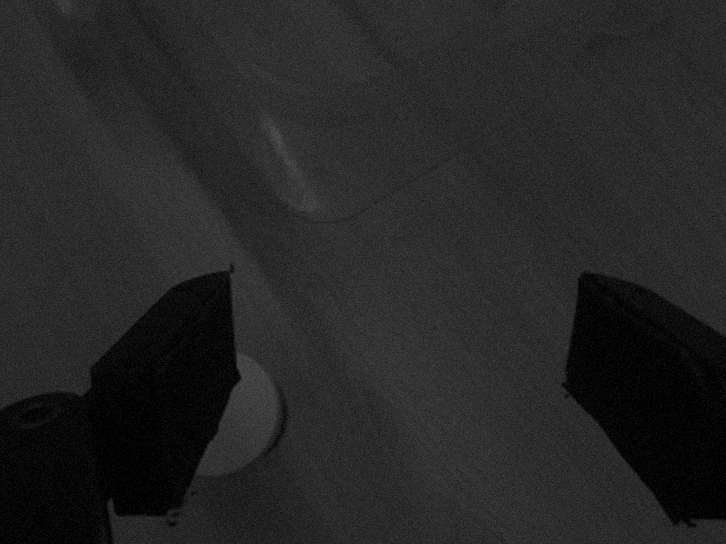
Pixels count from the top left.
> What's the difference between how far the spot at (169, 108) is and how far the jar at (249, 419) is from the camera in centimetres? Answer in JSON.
{"answer_cm": 9.4}
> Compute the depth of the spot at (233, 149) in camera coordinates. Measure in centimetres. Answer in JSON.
{"answer_cm": 25.0}
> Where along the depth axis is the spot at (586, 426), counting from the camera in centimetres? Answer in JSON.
{"answer_cm": 22.2}
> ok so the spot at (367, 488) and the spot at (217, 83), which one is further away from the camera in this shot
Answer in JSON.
{"answer": "spot at (217, 83)"}
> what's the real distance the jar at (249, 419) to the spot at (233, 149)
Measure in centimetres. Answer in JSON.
{"answer_cm": 14.6}
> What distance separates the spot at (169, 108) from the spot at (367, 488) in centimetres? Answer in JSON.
{"answer_cm": 20.8}
